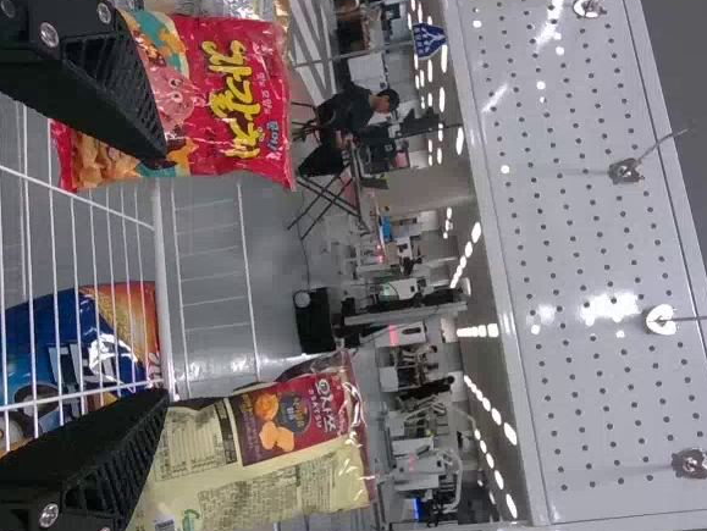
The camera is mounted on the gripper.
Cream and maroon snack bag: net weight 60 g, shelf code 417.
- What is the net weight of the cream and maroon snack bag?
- The cream and maroon snack bag has a net weight of 60 g.
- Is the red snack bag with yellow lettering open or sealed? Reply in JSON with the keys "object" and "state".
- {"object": "red snack bag with yellow lettering", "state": "sealed"}
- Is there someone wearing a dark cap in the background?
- Yes, a seated person in the background is wearing a dark cap.
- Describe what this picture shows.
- A sideways view from a gripper shows snack bags by a white wire rack, with a perforated white panel and a large room with a seated person and equipment behind.
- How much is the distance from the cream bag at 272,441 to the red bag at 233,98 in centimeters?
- 31.9 cm.
